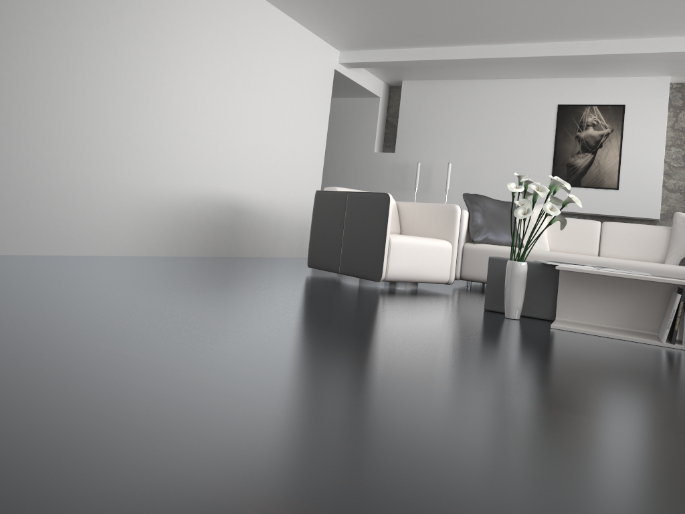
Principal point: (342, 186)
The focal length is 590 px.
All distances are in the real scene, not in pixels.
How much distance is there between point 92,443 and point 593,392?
1.36 meters

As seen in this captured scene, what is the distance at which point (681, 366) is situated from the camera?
2291mm

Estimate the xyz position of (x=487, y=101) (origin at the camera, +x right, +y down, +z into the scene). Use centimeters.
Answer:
(188, -110, 761)

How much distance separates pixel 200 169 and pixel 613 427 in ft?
13.7

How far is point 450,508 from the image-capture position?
862 millimetres

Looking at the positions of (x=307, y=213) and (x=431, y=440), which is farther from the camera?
(x=307, y=213)

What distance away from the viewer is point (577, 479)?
103cm

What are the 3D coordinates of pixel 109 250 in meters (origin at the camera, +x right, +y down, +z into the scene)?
(-1.68, 0.46, 4.25)

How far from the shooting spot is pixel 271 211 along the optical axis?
6.06 meters

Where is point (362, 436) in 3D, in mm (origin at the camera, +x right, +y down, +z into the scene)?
(38, 477, 1126)

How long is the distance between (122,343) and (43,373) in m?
0.36

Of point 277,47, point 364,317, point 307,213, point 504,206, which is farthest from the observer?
point 307,213

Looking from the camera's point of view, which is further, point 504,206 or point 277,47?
point 277,47

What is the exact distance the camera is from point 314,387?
1420mm

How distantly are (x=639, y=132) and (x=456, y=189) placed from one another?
2.23m

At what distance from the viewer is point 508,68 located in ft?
23.2

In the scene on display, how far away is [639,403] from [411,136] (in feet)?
21.4

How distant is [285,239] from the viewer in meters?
6.34

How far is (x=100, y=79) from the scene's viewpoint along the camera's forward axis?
4.09 meters

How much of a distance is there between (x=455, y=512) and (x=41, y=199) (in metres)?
3.59

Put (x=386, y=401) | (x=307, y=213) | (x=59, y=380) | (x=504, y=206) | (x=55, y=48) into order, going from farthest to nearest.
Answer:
(x=307, y=213) > (x=504, y=206) > (x=55, y=48) > (x=386, y=401) > (x=59, y=380)

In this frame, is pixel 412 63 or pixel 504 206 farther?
pixel 412 63

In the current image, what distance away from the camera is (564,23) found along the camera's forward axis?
5.48m
